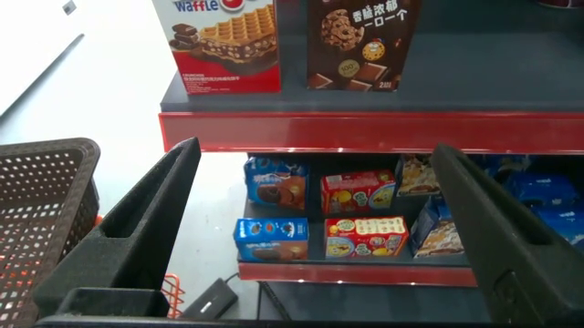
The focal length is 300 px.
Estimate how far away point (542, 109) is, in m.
0.266
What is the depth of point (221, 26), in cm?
23.1
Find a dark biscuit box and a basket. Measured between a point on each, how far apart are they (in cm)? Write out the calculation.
Dark biscuit box: pixel (359, 28), depth ≈ 22.8 cm
Basket: pixel (49, 199), depth ≈ 35.4 cm
Difference across the image ≈ 37.3 cm
Depth difference = 35.4 - 22.8 = 12.6 cm
Total distance = √(difference across the image² + depth difference²) = √(37.3² + 12.6²) = 39.4 cm
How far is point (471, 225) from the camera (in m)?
0.097
